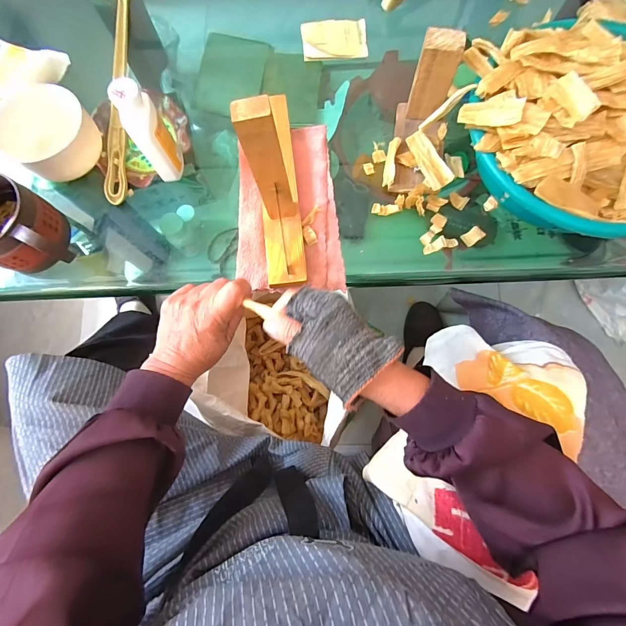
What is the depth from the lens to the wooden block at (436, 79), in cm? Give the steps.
Opposite edges: (446, 28), (422, 121)
Actual span across the line of sight ≈ 11.4 cm
Apparent span = √((446 - 422)² + (121 - 28)²) = 96 px
Focal length ≈ 330 px
Depth = focal length · actual span / apparent span = 330 · 11.4 / 96 = 39.2 cm
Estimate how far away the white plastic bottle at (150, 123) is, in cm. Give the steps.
Opposite edges: (111, 81), (182, 174)
Actual span across the line of sight ≈ 13.7 cm
Apparent span = √((182 - 111)² + (174 - 81)²) = 117 px
Depth = focal length · actual span / apparent span = 330 · 13.7 / 117 = 38.6 cm
